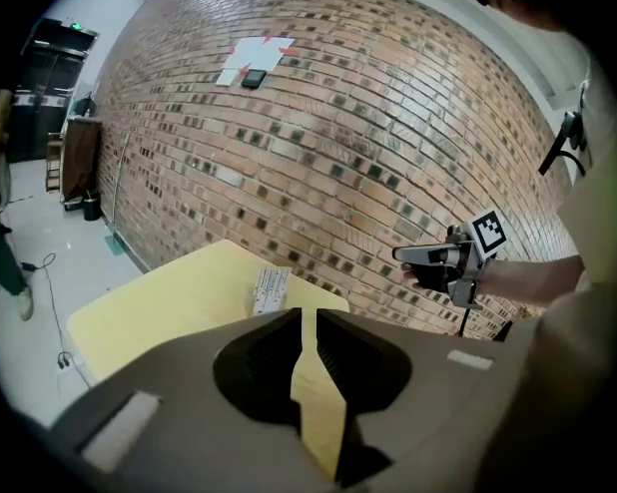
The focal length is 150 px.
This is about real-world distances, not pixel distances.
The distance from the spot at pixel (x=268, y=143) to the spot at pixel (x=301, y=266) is 0.499 meters.
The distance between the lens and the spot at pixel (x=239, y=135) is 0.473 meters.
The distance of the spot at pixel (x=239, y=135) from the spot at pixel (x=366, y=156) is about 0.493 meters.
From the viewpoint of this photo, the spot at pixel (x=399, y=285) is 0.582 meters away.
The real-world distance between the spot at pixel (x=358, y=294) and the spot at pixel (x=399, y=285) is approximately 0.181 meters.
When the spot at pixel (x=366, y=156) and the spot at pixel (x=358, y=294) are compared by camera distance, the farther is the spot at pixel (x=358, y=294).
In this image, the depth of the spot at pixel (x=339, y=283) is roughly 0.615 meters.
